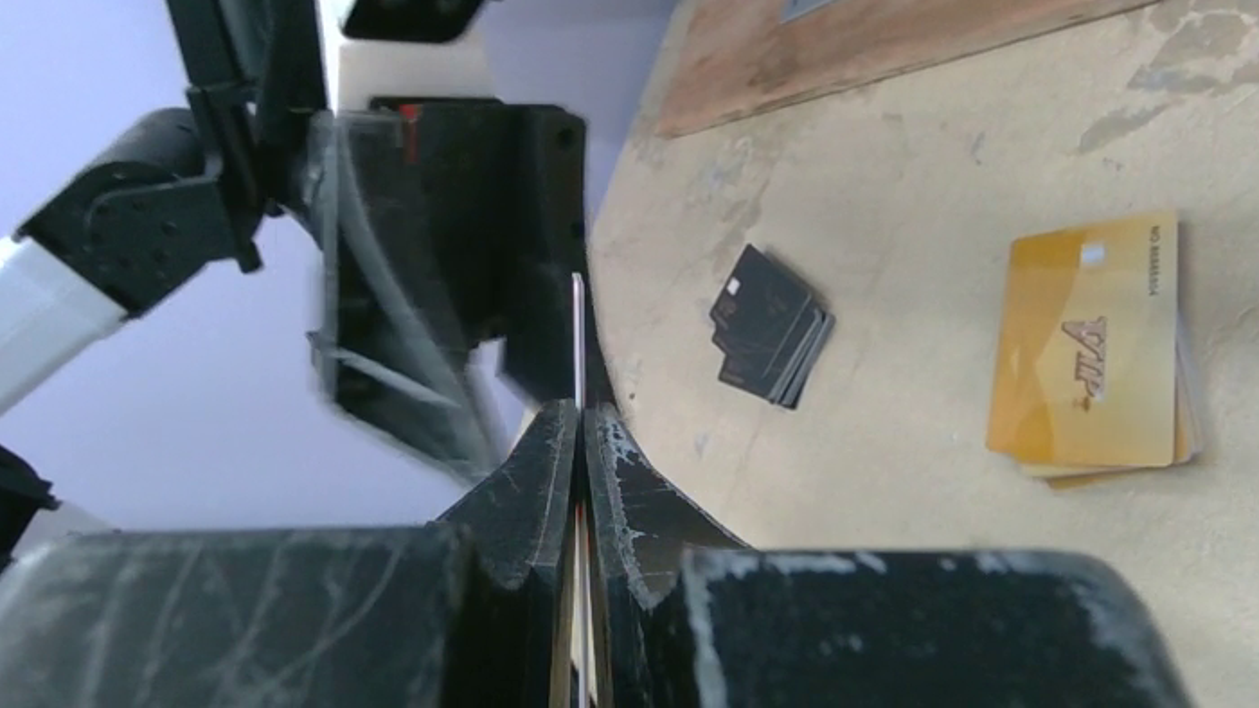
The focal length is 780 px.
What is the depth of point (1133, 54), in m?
0.299
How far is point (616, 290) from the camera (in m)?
0.693
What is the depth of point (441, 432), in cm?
23.8
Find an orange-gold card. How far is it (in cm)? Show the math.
Position in the image: (1085, 380)
Endpoints: (1000, 339), (1177, 339)
Span in the image = 1177 - 1000 = 177 px
Actual span ≈ 5.9 cm
Distance from the camera = focal length × actual span / span in the image = 780 × 5.9 / 177 = 26.0 cm
